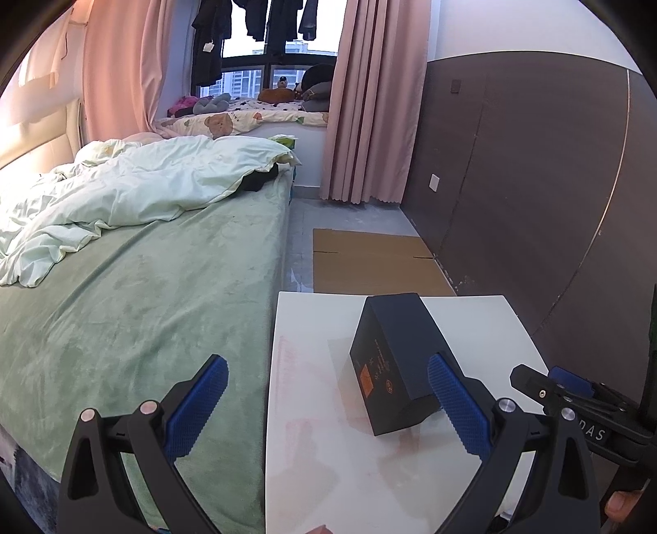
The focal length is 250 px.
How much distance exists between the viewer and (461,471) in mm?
196

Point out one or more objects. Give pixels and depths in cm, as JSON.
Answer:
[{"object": "bed", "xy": [123, 312], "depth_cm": 30.9}, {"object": "box", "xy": [394, 357], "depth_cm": 20.1}]

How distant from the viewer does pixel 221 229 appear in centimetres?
53.5

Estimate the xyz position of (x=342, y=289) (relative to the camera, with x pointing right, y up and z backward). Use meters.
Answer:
(0.059, -0.035, -1.103)

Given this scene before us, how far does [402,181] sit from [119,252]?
5.693ft

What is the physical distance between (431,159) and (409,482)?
1605 mm

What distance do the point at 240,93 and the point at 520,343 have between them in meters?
2.886

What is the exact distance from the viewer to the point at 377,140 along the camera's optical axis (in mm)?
1446

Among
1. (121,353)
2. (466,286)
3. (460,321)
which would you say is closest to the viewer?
(121,353)

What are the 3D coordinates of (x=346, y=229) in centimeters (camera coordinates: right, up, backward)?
(11.0, 31.5, -151.5)

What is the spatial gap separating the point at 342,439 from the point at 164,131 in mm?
1984

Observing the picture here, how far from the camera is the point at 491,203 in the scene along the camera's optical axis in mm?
875

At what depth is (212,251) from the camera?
0.466 meters

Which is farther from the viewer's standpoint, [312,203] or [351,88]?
[312,203]

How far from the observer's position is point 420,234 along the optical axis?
5.091 feet

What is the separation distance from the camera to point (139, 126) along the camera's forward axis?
116.8 cm

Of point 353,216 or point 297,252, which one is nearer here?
point 297,252

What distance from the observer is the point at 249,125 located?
1.423 meters
